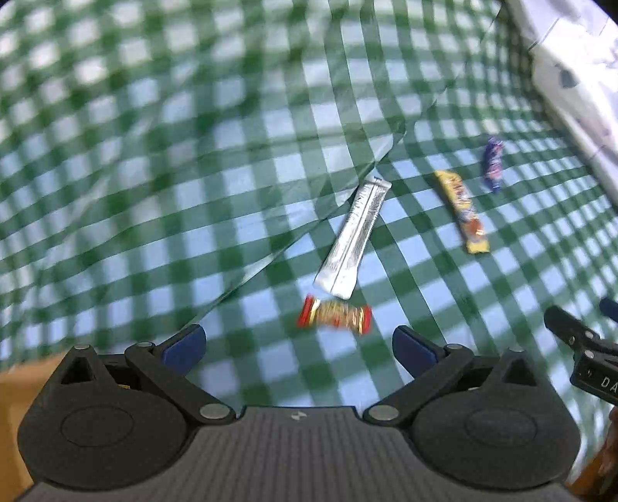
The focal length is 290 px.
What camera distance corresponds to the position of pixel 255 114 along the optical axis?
299mm

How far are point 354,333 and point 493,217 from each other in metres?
0.249

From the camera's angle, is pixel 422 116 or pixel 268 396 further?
pixel 422 116

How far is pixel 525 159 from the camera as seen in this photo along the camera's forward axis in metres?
0.373

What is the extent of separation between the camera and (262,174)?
1.047 feet

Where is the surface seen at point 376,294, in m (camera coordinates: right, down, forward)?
(0.077, 0.038, 0.284)

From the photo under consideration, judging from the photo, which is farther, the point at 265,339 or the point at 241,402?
the point at 265,339

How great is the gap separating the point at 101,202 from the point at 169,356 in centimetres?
25.1

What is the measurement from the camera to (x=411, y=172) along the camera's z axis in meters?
0.361

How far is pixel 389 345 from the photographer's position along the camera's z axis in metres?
0.259

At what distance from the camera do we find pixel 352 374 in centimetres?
24.8

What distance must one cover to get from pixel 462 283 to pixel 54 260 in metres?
0.494

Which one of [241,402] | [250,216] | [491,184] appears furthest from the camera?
[491,184]

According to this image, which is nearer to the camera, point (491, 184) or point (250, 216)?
point (250, 216)

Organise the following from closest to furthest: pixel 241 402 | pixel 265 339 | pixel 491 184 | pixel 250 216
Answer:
pixel 241 402, pixel 265 339, pixel 250 216, pixel 491 184

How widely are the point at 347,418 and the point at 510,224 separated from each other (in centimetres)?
38.4

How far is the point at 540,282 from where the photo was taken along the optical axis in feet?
0.885

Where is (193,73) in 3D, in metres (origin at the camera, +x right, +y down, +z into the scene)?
(-0.114, -0.196, 0.244)

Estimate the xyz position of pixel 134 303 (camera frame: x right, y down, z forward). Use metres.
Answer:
(-0.192, 0.053, 0.289)

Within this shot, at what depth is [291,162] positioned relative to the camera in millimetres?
322

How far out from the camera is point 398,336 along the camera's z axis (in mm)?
126

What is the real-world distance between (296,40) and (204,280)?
11.55 inches

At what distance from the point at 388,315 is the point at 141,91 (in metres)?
0.376
